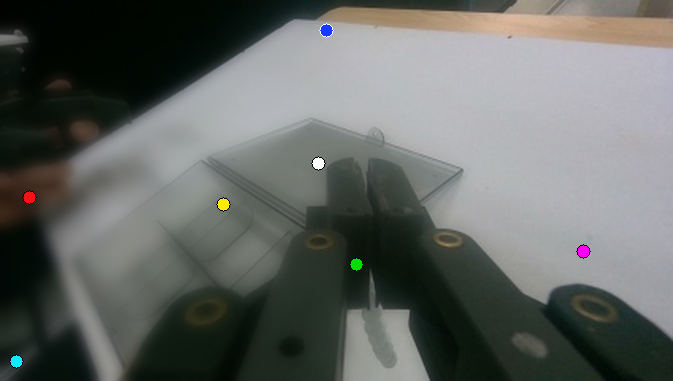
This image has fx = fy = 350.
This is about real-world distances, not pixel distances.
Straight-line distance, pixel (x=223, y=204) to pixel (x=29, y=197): 20 cm.
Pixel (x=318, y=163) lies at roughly 33 cm from the camera.
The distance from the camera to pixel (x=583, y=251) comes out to 20 cm.
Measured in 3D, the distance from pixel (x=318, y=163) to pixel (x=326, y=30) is 33 cm.
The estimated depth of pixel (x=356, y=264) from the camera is 8 cm.
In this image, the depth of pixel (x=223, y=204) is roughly 32 cm.
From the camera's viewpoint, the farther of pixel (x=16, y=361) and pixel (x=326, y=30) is pixel (x=16, y=361).
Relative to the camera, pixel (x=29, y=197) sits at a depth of 33 cm.
